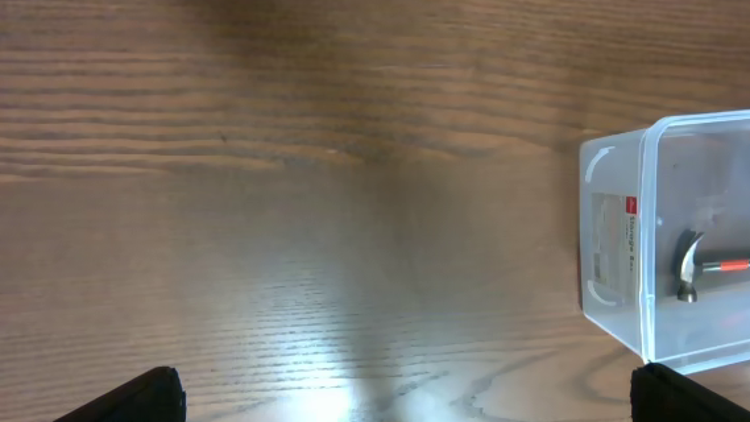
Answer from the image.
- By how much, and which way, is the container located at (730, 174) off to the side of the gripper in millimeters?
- 300 mm right to line up with the container.
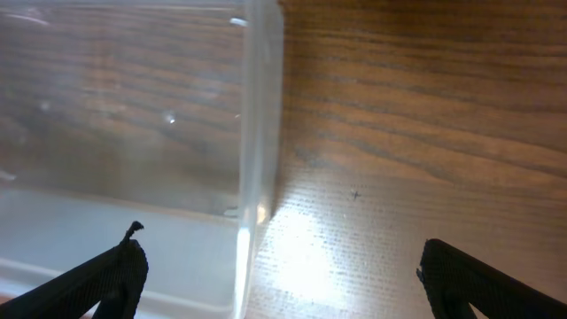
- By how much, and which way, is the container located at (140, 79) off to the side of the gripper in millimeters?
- 111 mm left to line up with the container.
